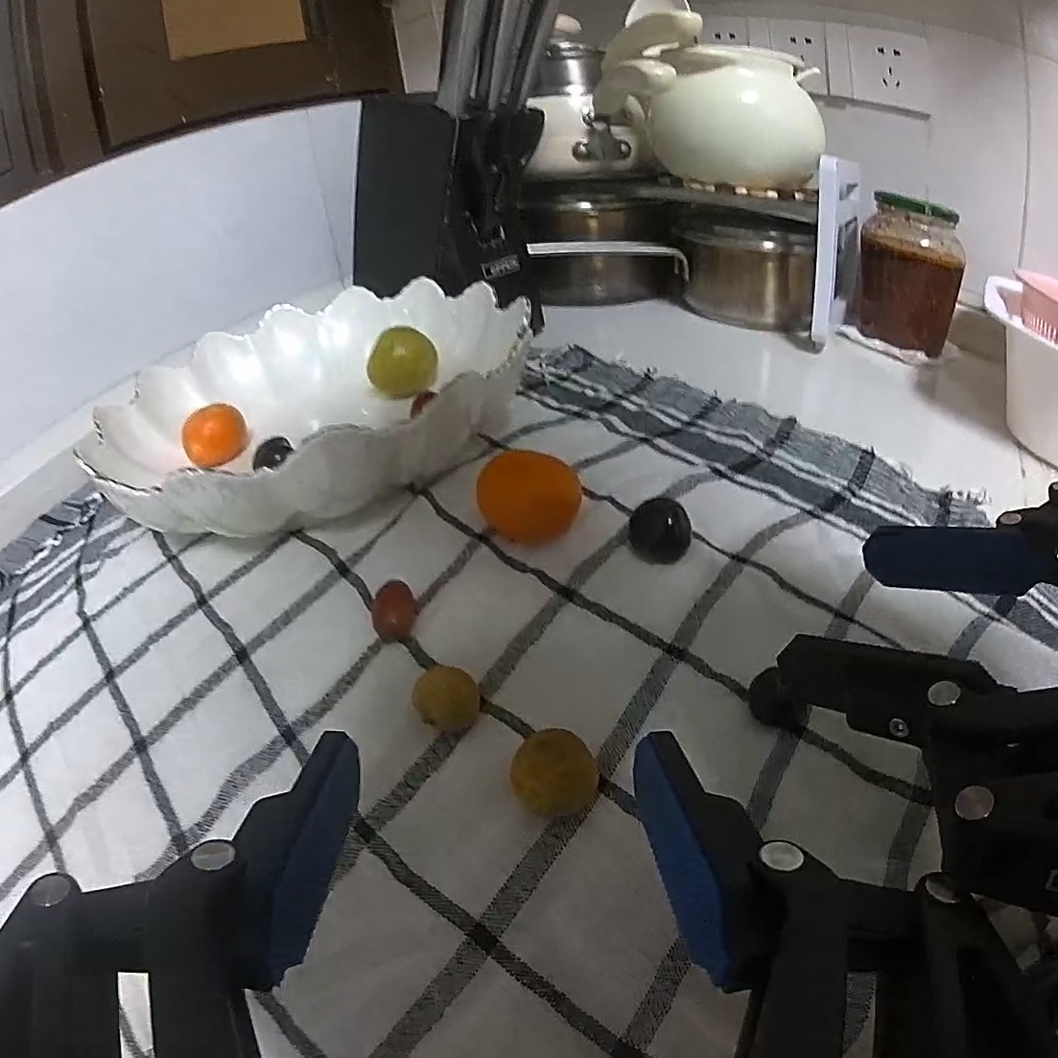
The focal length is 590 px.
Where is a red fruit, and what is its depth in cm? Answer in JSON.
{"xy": [395, 609], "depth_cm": 22.9}
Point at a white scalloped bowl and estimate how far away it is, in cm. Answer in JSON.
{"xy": [350, 477], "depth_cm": 24.4}
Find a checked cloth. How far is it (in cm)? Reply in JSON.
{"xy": [120, 689], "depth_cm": 22.8}
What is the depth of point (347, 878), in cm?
16.0
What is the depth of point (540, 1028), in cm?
12.2
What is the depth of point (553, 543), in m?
0.263
